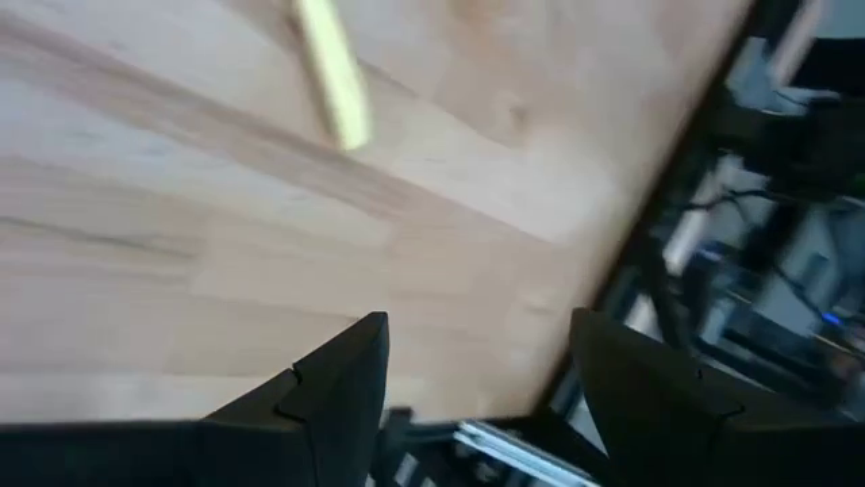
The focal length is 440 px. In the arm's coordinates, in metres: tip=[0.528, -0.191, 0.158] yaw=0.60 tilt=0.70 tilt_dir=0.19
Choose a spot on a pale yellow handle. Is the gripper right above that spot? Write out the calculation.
Pale yellow handle: pixel (331, 58)
Where the gripper would land: (268, 149)
Error right in the image ≈ 0.035 m
Error up in the image ≈ 0.035 m
Image right, in the arm's axes = (cos(yaw), sin(yaw)) = (cos(0.60), sin(0.60)) = (0.825, 0.565)
Image up, in the arm's axes = (-sin(yaw), cos(yaw)) = (-0.565, 0.825)
Move = error right * image right + error up * image up = 0.035 * (0.825, 0.565) + 0.035 * (-0.565, 0.825) = (0.009, 0.049) m
New position = tip + move = (0.528, -0.191) + (0.009, 0.049) = (0.537, -0.142) m
Distance to move = sqrt(0.009^2 + 0.049^2) = 0.050 m
Lined up (within 0.02 m)? 0.050 >= 0.02, so no
